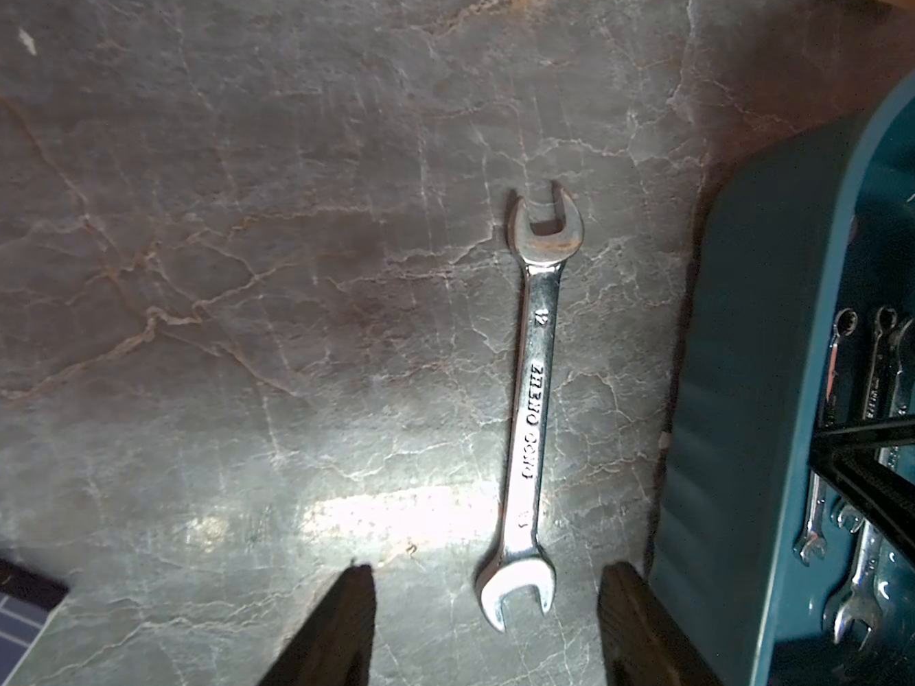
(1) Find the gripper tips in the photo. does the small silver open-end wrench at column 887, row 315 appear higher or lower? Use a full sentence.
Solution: In the photo, the small silver open-end wrench at column 887, row 315 appears higher than the gripper tips.
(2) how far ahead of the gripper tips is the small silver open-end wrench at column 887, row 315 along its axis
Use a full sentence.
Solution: Ignoring sideways offset, the small silver open-end wrench at column 887, row 315 is ahead of the fingertips along the tool axis by 12 centimetres.
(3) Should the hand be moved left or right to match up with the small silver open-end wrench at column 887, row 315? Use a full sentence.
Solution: Relative to my fingers, the small silver open-end wrench at column 887, row 315 is on my right.
